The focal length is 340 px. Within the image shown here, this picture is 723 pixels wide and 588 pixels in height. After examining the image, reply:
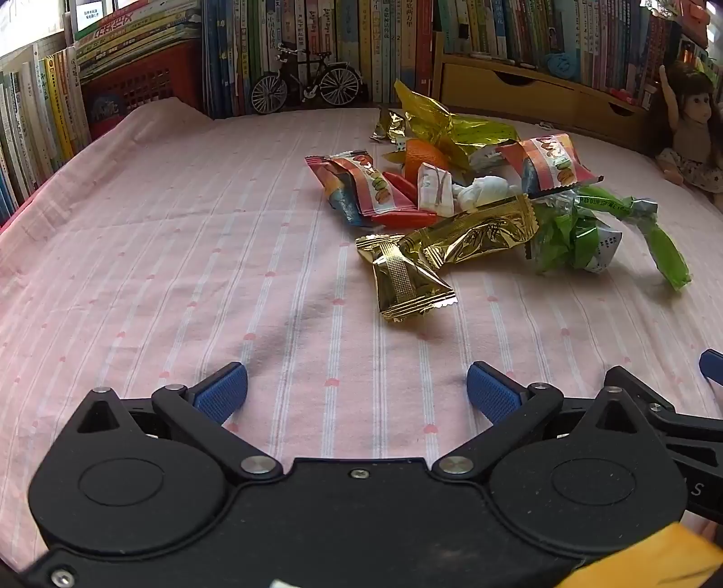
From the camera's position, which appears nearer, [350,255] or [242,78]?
[350,255]

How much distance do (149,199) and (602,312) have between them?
38.1cm

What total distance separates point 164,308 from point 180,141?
31.5cm

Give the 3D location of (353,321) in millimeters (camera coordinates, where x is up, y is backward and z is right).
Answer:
(-19, -174, -4)

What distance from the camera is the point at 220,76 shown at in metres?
0.408

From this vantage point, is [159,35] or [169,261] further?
[159,35]

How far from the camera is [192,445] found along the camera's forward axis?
6.6cm

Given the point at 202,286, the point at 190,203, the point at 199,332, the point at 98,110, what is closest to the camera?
the point at 199,332

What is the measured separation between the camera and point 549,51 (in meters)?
0.416

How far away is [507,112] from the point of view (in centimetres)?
44.8

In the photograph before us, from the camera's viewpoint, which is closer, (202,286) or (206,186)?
(202,286)

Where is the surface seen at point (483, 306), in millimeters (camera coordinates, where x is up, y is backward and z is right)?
(-12, -181, 69)

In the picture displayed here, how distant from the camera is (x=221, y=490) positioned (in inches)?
1.89

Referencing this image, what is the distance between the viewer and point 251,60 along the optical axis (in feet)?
1.336

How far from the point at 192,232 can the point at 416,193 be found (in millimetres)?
171

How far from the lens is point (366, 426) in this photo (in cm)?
13.5

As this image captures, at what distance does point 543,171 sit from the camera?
0.177 meters

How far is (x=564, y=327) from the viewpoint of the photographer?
171 mm

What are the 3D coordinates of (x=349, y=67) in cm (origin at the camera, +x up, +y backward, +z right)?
(33.2, -43.6, -1.6)

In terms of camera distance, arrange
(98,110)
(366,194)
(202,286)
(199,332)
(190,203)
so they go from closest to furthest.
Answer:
1. (199,332)
2. (202,286)
3. (366,194)
4. (190,203)
5. (98,110)

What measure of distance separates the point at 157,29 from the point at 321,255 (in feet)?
1.527

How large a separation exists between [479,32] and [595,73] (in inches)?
8.67

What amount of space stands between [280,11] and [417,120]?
31.1 centimetres
